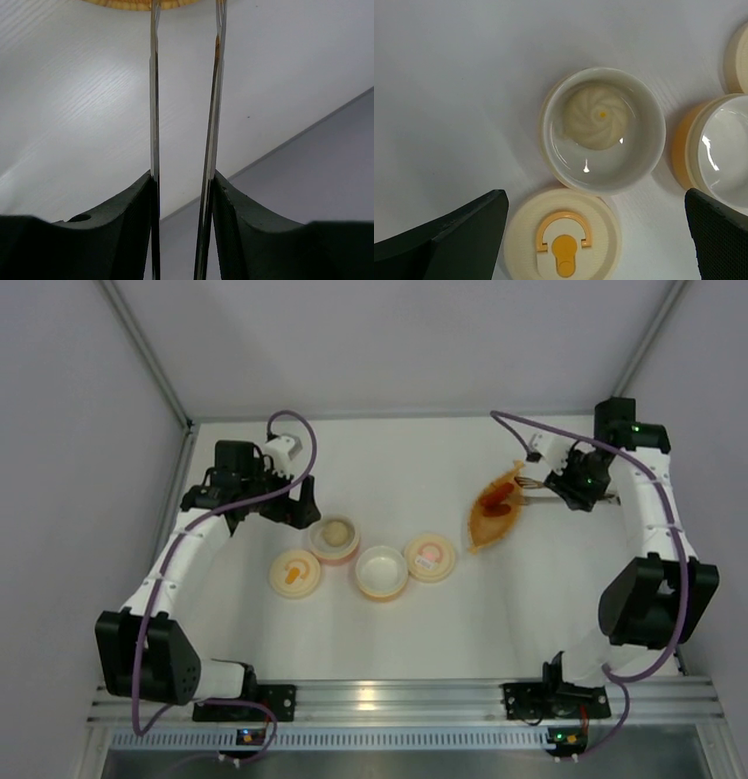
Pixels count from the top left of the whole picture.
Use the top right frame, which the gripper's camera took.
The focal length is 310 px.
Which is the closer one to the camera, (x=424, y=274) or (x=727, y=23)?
(x=424, y=274)

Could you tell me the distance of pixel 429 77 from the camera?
0.302 meters

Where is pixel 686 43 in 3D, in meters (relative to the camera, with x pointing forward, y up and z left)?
(0.326, 0.104, -0.135)

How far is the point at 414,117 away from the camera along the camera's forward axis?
0.301 m

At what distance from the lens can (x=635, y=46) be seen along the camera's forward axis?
321 millimetres

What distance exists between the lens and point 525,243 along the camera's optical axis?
295mm

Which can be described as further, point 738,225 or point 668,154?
point 668,154

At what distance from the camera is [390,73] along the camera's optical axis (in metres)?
0.300

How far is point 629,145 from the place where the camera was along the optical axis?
303mm

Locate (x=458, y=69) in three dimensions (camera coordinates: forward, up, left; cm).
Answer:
(30.5, 6.6, 9.6)

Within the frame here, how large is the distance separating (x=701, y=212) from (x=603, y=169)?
18.7 cm

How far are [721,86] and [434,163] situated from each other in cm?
30.8

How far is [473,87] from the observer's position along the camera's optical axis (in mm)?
306

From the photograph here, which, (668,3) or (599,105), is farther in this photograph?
(668,3)

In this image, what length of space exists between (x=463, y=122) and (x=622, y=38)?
179 mm

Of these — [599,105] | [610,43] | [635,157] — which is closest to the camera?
[599,105]

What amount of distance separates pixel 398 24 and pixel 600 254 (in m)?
0.289

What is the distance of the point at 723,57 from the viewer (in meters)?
0.330

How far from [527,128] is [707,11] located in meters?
0.231

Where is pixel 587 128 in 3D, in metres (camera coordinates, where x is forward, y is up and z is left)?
(0.268, 0.010, -0.023)

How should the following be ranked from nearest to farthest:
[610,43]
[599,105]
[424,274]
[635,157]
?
1. [424,274]
2. [599,105]
3. [635,157]
4. [610,43]

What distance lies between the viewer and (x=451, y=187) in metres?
0.303

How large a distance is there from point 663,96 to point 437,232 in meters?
0.281
